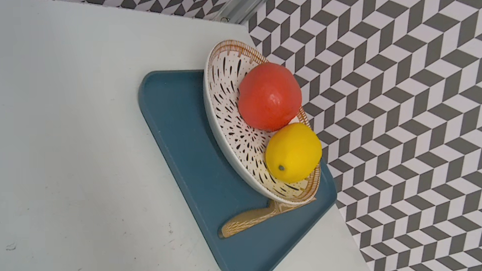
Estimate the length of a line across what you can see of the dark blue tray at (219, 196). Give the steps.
Physical size ≈ 26.3 cm
Edge pixels: (138, 95), (297, 240)
Size in pixels = √((297 − 138)² + (240 − 95)²) = 215 px
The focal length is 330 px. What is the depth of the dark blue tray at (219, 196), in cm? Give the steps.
Depth = focal length × physical size ÷ size in pixels = 330 × 26.3 ÷ 215 = 40.4 cm
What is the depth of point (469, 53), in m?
0.418
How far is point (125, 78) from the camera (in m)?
0.361
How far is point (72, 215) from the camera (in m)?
0.261
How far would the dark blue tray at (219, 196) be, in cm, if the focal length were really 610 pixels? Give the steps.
Depth = focal length × physical size ÷ size in pixels = 610 × 26.3 ÷ 215 = 74.6 cm
